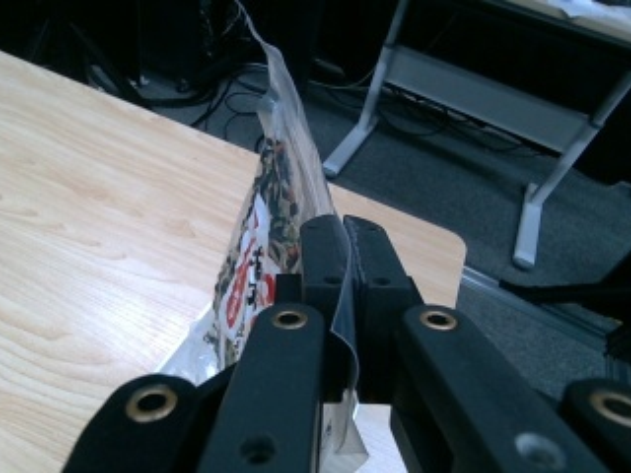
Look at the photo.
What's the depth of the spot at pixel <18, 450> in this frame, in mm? 309
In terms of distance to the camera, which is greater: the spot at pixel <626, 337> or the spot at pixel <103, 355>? spot at pixel <626, 337>
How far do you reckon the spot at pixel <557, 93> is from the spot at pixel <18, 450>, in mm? 1687
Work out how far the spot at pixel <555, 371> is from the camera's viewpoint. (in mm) 1196
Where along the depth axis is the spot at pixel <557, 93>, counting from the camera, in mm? 1472
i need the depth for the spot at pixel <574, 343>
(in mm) 1269
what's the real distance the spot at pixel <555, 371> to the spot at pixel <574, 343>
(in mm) 135
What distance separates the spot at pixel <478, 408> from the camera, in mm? 54
